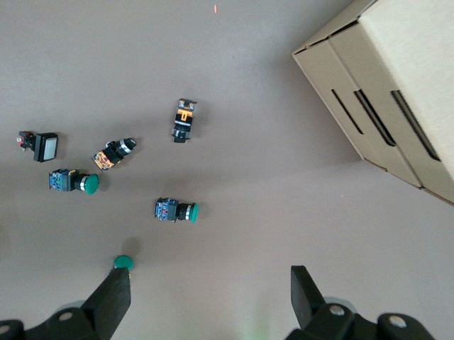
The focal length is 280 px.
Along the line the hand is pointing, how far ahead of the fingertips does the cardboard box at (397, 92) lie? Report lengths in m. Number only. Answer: 0.106
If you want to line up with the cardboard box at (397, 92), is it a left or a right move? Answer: right
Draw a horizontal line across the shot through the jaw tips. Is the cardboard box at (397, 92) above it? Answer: yes
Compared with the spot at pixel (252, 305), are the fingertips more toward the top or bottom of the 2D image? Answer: top
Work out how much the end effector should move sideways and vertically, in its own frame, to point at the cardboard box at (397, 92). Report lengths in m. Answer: right: 0.171, up: 0.122
